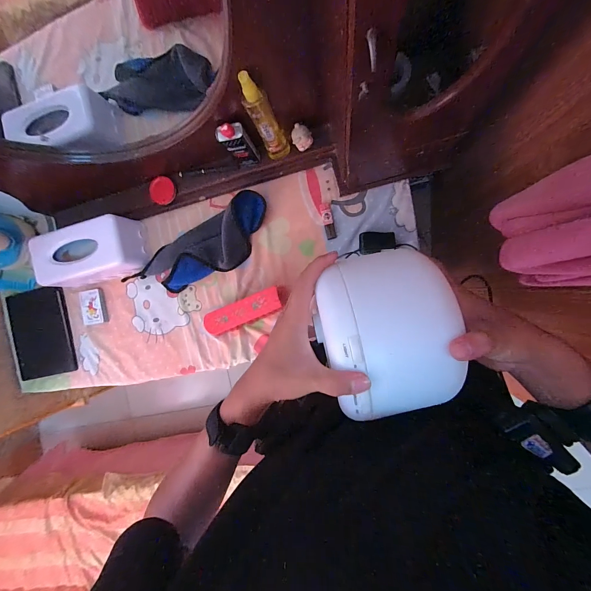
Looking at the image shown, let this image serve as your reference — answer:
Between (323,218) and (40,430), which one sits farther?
(40,430)

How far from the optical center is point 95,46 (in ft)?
2.313

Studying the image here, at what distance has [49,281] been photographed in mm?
667

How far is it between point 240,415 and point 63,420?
1.935 m

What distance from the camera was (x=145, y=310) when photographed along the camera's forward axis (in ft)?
2.439

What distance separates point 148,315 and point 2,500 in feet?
3.808

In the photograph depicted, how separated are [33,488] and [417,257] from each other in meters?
1.706

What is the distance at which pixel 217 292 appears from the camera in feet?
2.308

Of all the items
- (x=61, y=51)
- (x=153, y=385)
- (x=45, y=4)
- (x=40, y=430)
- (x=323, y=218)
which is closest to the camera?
(x=323, y=218)

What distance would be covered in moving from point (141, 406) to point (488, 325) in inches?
85.81

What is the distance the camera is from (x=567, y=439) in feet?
0.857

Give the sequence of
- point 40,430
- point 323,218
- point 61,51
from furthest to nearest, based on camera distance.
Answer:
point 40,430, point 61,51, point 323,218

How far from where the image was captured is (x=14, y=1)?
0.978m

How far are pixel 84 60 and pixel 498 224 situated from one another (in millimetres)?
1030

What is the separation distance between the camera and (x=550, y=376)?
9.97 inches

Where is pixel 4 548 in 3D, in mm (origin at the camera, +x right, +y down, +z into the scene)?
(-1085, 944, 1075)

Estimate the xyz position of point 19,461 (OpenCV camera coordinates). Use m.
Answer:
(-1.408, 0.848, 1.472)

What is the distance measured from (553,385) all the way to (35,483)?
1.744 meters

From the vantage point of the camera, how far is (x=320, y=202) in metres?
0.650

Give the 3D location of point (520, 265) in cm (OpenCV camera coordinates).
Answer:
(40.4, -5.3, 51.7)

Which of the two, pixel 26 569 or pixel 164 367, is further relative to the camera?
pixel 26 569

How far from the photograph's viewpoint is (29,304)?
0.806 m

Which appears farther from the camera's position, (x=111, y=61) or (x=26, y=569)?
(x=26, y=569)
